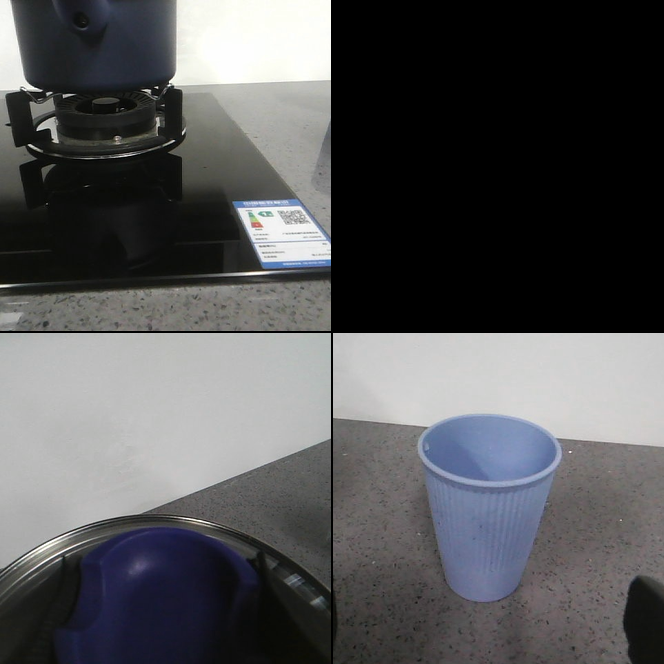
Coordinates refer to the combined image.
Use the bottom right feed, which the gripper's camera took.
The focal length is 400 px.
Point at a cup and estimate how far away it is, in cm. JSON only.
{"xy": [488, 502], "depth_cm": 20.5}
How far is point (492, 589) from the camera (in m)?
0.261
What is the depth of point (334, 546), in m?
0.310
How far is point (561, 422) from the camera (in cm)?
45.5
